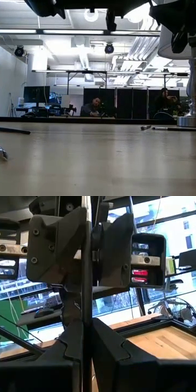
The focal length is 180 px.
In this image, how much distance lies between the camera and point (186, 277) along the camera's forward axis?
3.71 m

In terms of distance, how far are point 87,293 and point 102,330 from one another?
2.6cm

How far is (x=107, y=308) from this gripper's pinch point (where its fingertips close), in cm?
350.2

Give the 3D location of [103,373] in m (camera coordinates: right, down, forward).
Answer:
(0.002, 0.034, 0.075)

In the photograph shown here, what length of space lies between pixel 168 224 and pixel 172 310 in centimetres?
218.4

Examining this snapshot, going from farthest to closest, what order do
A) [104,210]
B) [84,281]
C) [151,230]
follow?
[151,230], [104,210], [84,281]

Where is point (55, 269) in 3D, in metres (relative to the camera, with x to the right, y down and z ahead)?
(-0.037, -0.021, 0.147)

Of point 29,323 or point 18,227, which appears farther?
point 29,323

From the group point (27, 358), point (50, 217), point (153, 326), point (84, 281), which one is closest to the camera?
point (84, 281)

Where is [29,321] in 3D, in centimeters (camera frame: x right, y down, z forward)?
(-40.7, 16.2, 98.9)

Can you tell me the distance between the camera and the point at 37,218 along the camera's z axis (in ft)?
0.47

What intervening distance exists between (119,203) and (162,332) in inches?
141.87

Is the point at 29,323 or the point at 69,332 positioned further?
the point at 29,323

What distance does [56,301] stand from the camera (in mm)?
1223

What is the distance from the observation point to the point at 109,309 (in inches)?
141.64

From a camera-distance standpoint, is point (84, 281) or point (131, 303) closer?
point (84, 281)

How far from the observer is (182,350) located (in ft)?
1.78

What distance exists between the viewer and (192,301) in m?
3.69

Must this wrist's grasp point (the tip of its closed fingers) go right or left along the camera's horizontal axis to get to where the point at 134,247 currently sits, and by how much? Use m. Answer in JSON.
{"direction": "right", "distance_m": 0.044}

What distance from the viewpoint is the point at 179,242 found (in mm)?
3784

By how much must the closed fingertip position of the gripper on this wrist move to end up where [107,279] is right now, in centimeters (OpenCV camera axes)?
(1.3, -3.1, 4.3)

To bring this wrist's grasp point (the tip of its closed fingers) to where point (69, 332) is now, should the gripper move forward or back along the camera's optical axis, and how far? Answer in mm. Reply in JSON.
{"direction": "back", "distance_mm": 29}

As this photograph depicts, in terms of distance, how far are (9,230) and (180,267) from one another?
2.78m

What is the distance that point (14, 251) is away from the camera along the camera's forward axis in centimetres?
14.9

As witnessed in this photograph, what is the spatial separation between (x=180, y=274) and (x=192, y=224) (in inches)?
75.00

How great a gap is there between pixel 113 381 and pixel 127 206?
4.11 meters

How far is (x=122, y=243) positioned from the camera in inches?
4.60
